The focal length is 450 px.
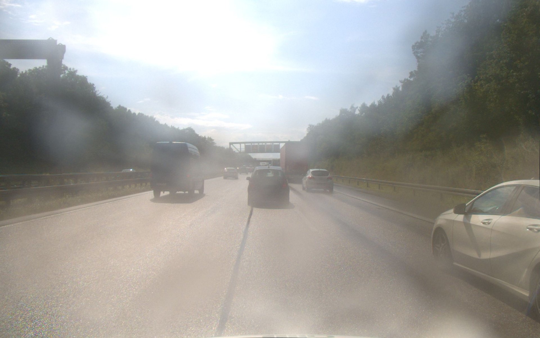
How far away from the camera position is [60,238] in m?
9.69

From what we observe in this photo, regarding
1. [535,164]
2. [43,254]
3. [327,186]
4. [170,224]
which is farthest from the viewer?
[327,186]

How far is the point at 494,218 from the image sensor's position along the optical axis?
18.6 ft

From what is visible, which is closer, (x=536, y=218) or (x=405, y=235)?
(x=536, y=218)

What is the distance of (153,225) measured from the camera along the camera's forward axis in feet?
39.2

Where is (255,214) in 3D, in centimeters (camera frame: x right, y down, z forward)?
(-63, 151, 1487)

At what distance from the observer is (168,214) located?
14.8 metres

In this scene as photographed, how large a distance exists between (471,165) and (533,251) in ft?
86.1

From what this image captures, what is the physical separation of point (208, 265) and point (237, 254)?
1030 millimetres

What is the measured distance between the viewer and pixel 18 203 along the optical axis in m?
15.0

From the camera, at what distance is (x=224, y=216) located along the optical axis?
14288mm

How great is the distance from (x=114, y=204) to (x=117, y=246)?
10062 millimetres

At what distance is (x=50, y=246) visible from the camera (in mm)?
8492

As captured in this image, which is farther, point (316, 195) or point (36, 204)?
point (316, 195)

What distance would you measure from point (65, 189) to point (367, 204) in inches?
489

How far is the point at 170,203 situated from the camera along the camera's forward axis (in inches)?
756

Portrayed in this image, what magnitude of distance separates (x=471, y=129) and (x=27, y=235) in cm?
3218

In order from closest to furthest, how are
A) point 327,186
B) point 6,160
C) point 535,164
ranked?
point 535,164 → point 327,186 → point 6,160

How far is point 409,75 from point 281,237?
2280 inches

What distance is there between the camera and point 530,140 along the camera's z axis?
26602 mm

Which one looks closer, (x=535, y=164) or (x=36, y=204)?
(x=36, y=204)

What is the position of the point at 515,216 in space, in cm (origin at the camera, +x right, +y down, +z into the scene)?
(283, 56, 532)

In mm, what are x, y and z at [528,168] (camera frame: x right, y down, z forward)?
(12184, 74, 21817)
